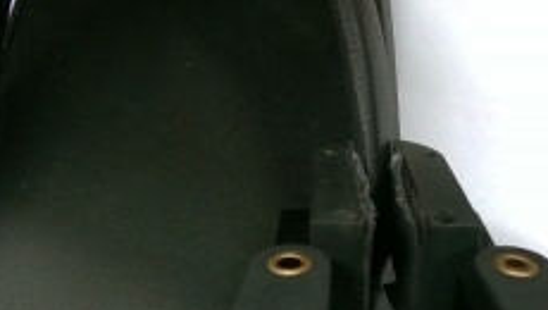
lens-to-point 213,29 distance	17.5 centimetres
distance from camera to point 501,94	15.7 centimetres
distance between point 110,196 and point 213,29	6.3 centimetres
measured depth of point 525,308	5.8 centimetres
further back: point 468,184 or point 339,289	point 468,184
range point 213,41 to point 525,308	13.7 centimetres
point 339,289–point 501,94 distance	10.8 centimetres
